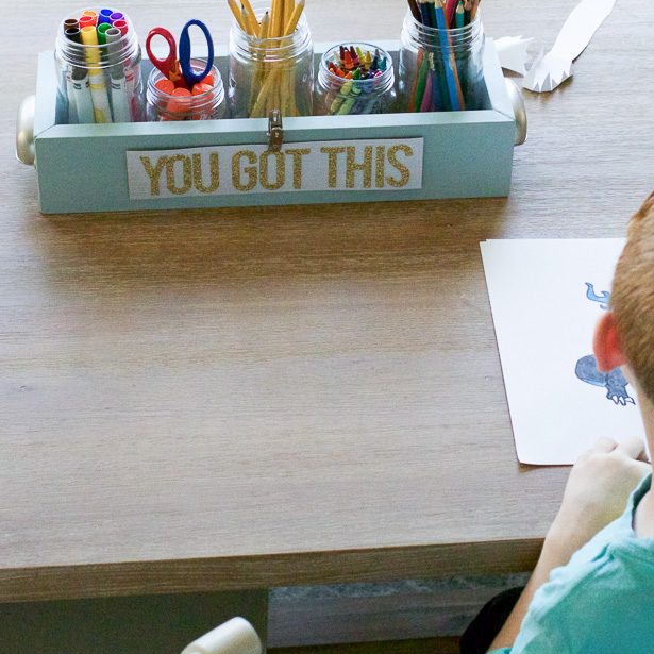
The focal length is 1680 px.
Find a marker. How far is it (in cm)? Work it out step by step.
Position in the image: (96, 77)
Endpoints: (87, 27), (103, 122)
Span in pixels = √((103 - 87)² + (122 - 27)²) = 96 px
Actual span ≈ 8.8 cm
Depth = focal length · actual span / span in pixels = 1680 · 8.8 / 96 = 154.0 cm
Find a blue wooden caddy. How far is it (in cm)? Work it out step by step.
Position in the image: (272, 151)
Endpoints: (21, 160), (523, 138)
Span in pixels = √((523 - 21)² + (160 - 138)²) = 502 px
Actual span ≈ 46.7 cm
Depth = focal length · actual span / span in pixels = 1680 · 46.7 / 502 = 156.3 cm
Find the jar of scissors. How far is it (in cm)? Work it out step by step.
Position in the image: (183, 79)
Endpoints: (169, 31), (191, 119)
Span in pixels = √((191 - 169)² + (119 - 31)²) = 91 px
Actual span ≈ 8.5 cm
Depth = focal length · actual span / span in pixels = 1680 · 8.5 / 91 = 156.9 cm
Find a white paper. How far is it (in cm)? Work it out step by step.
Position in the image: (555, 346)
Endpoints: (538, 239), (572, 463)
Span in pixels = √((572 - 538)² + (463 - 239)²) = 227 px
Actual span ≈ 19.6 cm
Depth = focal length · actual span / span in pixels = 1680 · 19.6 / 227 = 145.1 cm
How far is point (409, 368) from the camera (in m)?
1.434
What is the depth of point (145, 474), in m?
1.344
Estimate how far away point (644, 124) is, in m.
1.698
